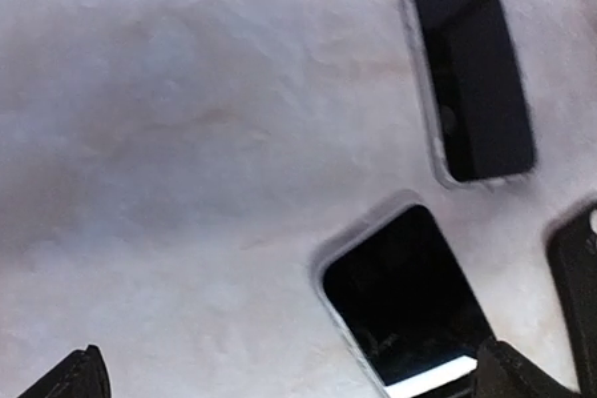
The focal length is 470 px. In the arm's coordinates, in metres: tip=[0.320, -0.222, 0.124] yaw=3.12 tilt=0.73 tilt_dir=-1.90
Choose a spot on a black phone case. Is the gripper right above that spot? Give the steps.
Black phone case: at (596, 284)
Going straight down, the gripper lands at: (222, 314)
Error right in the image: about 0.244 m
Error up in the image: about -0.010 m, ignoring height (the point only appears above the landing spot because of the viewpoint)
Image right, in the arm's axes = (cos(yaw), sin(yaw)) = (cos(3.12), sin(3.12)) = (-1.000, 0.022)
Image up, in the arm's axes = (-sin(yaw), cos(yaw)) = (-0.022, -1.000)
Move = error right * image right + error up * image up = 0.244 * (-1.000, 0.022) + (-0.010) * (-0.022, -1.000) = (-0.244, 0.015) m
New position = tip + move = (0.320, -0.222) + (-0.244, 0.015) = (0.076, -0.207) m
Length of the move = sqrt((-0.244)^2 + 0.015^2) = 0.244 m
Lined up (within 0.02 m)? 0.244 >= 0.02, so no
